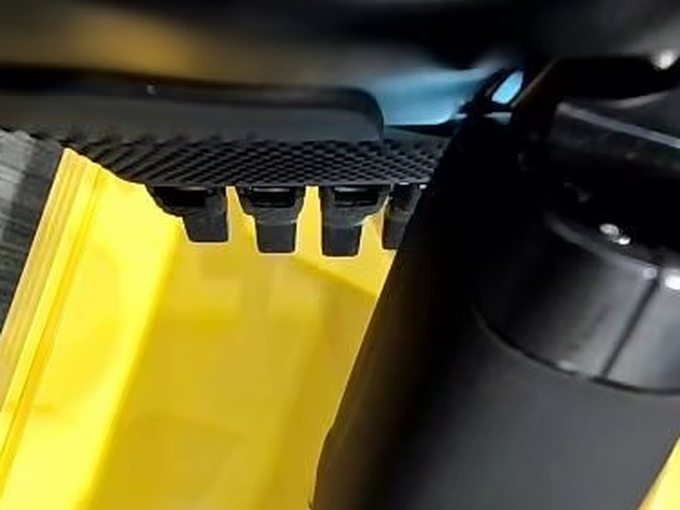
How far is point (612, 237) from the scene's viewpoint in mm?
52

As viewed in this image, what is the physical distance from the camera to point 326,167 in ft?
0.299

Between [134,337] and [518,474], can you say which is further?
[134,337]

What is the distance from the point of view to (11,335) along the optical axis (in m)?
0.377

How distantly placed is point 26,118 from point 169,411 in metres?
0.419

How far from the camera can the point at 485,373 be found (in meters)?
0.055

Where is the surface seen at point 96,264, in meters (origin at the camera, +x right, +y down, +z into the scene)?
(-0.174, 0.007, 0.385)

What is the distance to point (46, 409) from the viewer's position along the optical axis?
0.376 metres

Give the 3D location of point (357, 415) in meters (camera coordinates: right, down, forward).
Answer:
(0.002, 0.021, 0.071)

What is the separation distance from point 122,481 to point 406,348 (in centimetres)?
44.1

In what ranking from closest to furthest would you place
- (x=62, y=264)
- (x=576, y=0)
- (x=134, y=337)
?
1. (x=576, y=0)
2. (x=62, y=264)
3. (x=134, y=337)

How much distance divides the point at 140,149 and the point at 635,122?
68mm

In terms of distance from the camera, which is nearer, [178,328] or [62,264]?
[62,264]

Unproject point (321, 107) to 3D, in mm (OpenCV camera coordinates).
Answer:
(-2, -17, 63)

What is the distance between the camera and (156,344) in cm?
42.7

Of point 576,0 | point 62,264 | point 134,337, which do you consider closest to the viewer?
point 576,0

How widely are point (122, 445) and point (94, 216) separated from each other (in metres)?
0.184

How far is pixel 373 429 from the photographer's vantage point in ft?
0.219

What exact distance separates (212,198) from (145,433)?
13.90 inches

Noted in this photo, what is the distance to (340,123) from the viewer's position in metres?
0.068

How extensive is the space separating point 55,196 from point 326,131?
37.9 cm

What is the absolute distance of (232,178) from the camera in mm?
100
